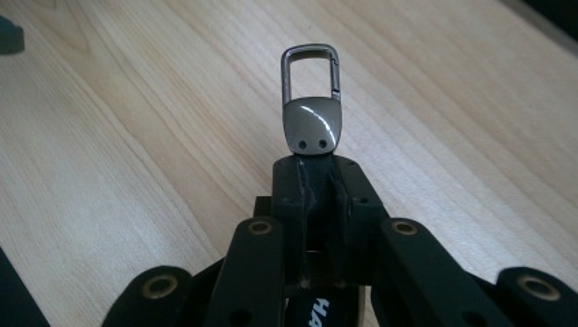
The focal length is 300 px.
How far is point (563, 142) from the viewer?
0.150 metres

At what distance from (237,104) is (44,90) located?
0.115 m

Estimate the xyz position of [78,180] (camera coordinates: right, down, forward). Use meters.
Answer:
(-0.114, 0.009, 0.160)

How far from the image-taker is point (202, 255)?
0.149 meters

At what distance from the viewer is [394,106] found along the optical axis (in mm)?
158

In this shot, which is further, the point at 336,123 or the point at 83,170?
the point at 83,170

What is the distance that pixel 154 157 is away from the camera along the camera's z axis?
0.160m

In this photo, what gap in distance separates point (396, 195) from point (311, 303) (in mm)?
88

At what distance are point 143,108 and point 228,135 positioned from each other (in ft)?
0.169

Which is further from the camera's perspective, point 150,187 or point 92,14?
point 92,14

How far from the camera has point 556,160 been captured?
149mm

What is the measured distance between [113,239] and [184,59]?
10.5 centimetres

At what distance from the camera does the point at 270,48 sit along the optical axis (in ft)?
0.550

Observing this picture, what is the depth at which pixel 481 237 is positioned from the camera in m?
0.144

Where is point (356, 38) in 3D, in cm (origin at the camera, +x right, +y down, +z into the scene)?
(3.8, -7.0, 16.6)

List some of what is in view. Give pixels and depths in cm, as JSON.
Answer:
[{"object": "small grey metal keychain clip", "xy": [311, 102], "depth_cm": 8.3}]

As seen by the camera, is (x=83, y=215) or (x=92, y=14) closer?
(x=83, y=215)

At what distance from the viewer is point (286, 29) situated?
169 mm
